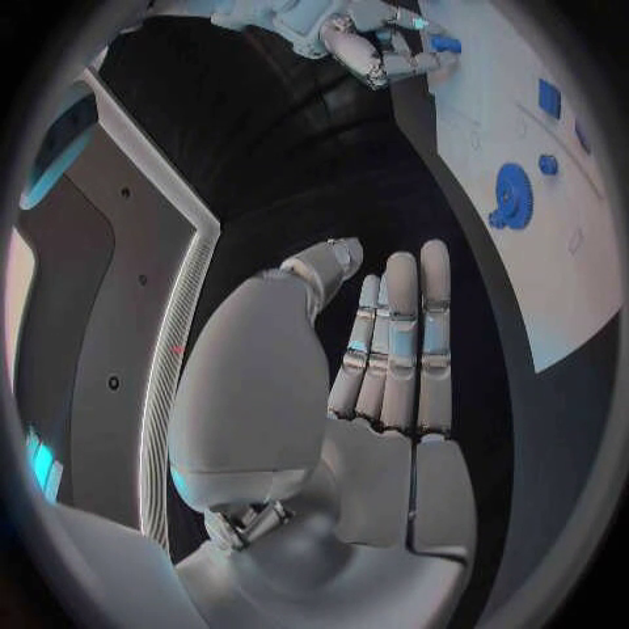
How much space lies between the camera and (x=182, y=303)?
1277 millimetres

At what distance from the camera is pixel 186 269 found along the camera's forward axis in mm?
1329

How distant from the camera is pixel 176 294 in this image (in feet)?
4.09

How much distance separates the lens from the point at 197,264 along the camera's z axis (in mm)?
1402

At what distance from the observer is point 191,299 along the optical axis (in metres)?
1.34
